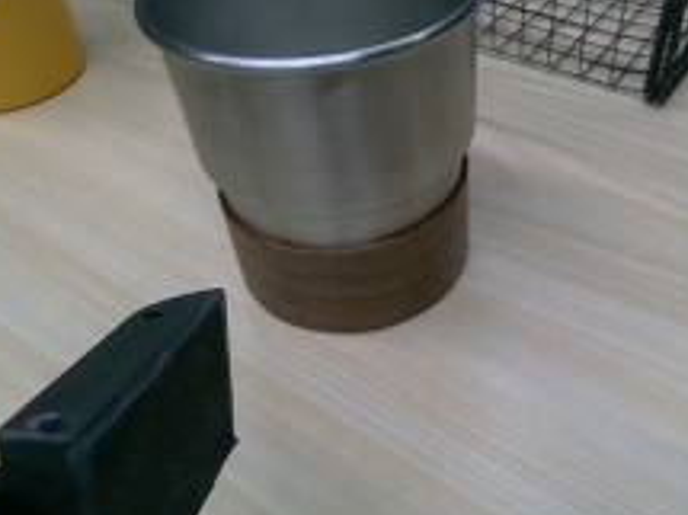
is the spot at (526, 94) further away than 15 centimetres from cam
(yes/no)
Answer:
Yes
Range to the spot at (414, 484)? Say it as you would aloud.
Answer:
Sixteen centimetres
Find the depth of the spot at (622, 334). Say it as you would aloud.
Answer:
Eighteen centimetres
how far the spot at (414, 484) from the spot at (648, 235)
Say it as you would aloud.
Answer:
Eleven centimetres
